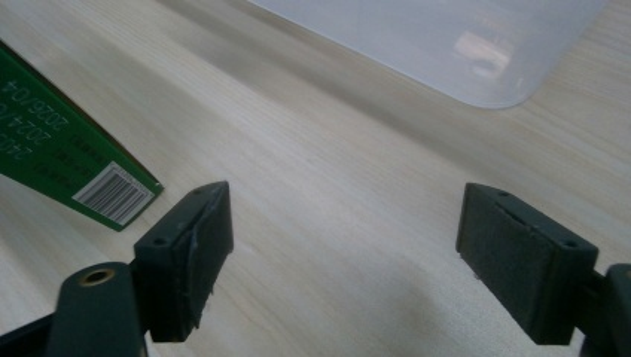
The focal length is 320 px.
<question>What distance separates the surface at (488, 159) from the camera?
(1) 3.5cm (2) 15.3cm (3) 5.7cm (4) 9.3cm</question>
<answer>2</answer>
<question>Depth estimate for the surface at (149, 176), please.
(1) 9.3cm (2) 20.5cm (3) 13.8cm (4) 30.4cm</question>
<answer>3</answer>
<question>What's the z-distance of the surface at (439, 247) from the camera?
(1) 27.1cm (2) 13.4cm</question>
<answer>2</answer>
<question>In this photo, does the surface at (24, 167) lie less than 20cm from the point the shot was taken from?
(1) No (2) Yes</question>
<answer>2</answer>
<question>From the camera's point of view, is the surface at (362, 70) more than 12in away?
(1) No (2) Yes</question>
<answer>1</answer>
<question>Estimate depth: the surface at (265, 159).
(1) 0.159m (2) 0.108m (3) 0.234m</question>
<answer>1</answer>
